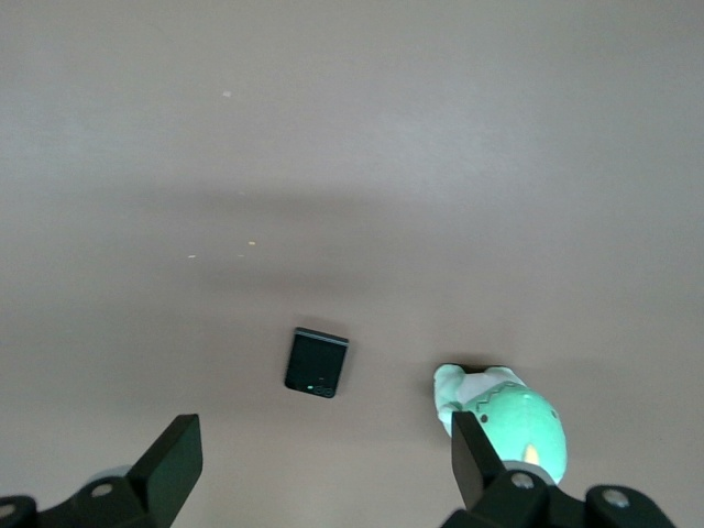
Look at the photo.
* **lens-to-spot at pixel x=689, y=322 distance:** 0.54 meters.
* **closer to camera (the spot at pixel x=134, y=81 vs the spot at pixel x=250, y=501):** The spot at pixel x=134, y=81.
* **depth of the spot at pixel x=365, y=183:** 0.52 meters.
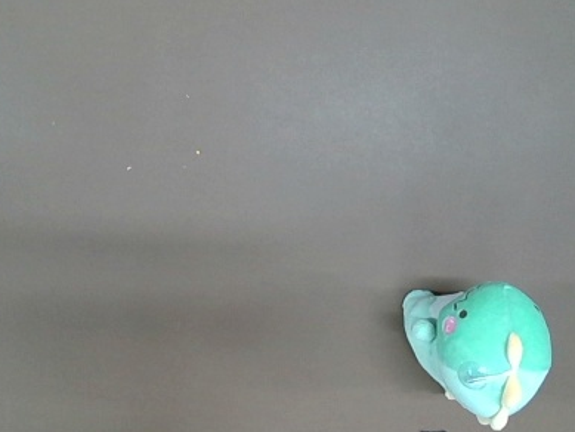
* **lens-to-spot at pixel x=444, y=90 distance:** 0.64 meters.
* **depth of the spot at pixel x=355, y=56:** 0.64 meters.
